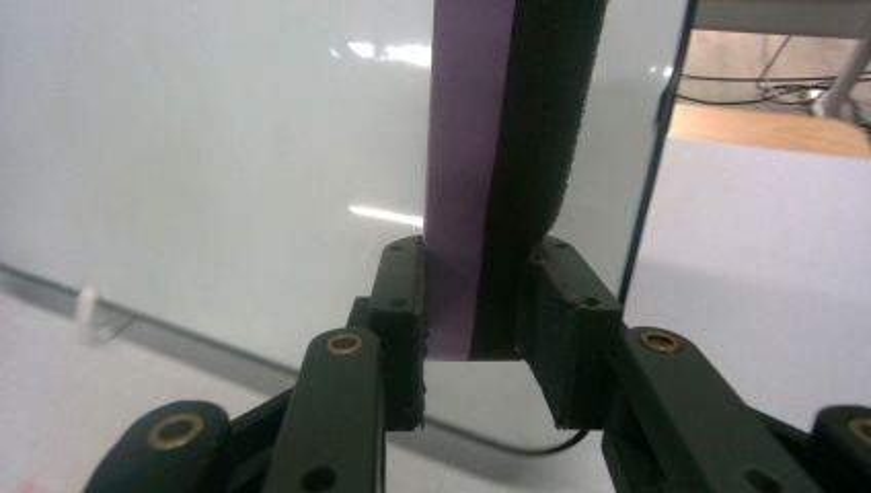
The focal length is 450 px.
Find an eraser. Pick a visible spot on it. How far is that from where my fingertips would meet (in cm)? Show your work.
Where the fingertips would meet: at (470, 272), depth ≈ 11.2 cm
Eraser: at (514, 155), depth ≈ 8.3 cm
Ahead = object depth - fingertip depth = 8.3 - 11.2 = -2.9 cm
Right of the fingertips ≈ 0.6 cm
Down from the fingertips ≈ -2.3 cm
Total distance = √(ahead² + right² + down²) = √((-2.9)² + 0.6² + (-2.3)²) = 3.7 cm
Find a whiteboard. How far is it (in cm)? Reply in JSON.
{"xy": [206, 144], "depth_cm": 22.4}
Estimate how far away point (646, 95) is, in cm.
15.8
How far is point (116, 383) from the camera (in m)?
0.252
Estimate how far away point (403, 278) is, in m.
0.085
